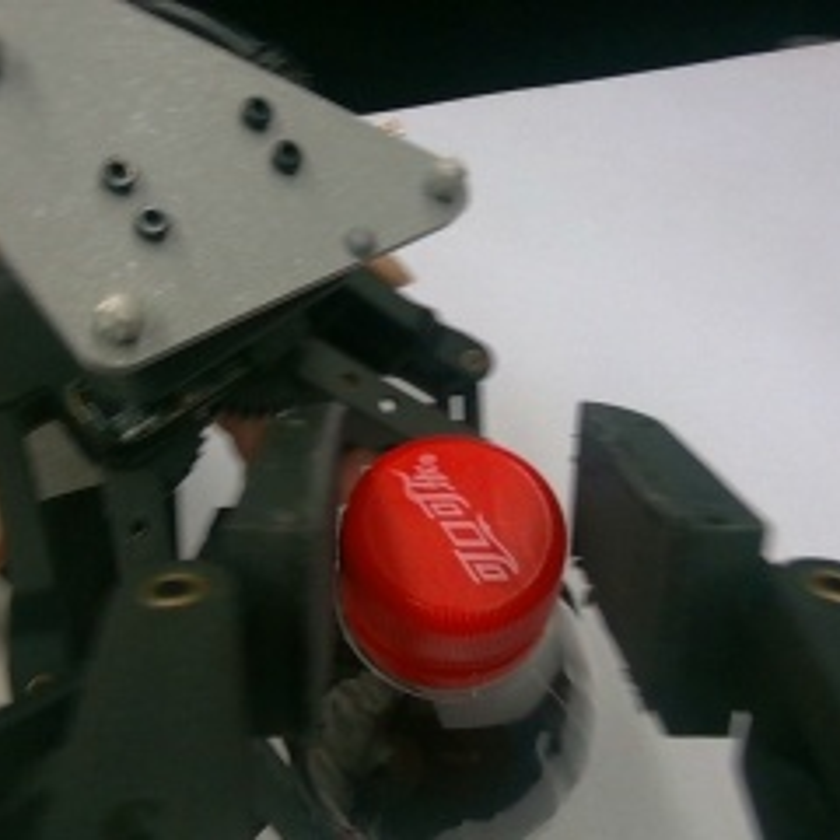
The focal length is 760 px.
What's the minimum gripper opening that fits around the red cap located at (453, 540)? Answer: Around 3.0 cm, I'd say.
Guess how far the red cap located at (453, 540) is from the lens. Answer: It's 10.3 cm away.
